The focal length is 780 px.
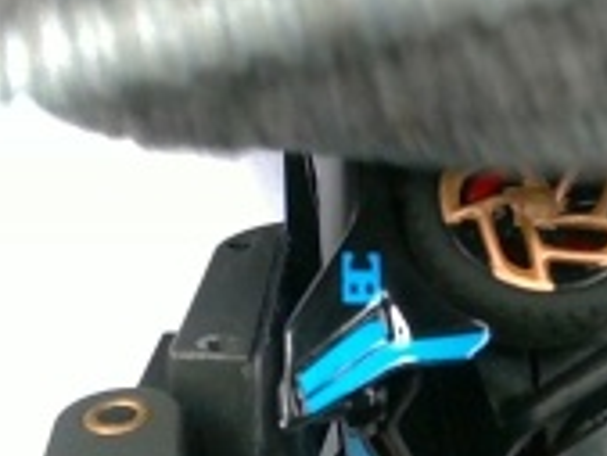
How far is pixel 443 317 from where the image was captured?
2.77 inches

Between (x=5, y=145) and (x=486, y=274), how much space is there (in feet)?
0.37

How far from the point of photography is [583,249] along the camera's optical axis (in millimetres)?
71

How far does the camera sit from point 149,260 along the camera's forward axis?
138mm

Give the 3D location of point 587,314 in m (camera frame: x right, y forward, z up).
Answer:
(0.025, 0.068, -0.008)

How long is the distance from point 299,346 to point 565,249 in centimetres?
2.6

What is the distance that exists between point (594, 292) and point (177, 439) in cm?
3.8

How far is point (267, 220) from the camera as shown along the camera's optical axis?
0.460ft

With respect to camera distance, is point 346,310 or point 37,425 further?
point 37,425

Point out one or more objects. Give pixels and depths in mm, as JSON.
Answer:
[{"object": "gold-spoked wheel", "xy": [533, 231], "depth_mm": 70}]

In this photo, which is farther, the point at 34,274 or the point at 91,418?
the point at 34,274

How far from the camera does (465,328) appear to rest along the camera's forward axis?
7.0 cm

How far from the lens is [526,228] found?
70 millimetres

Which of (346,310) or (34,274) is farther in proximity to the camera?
(34,274)

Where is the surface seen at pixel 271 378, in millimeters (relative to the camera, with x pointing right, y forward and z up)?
(-3, 75, -14)

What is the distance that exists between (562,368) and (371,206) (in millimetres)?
23

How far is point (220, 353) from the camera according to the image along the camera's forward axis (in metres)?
0.07

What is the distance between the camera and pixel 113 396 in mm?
70
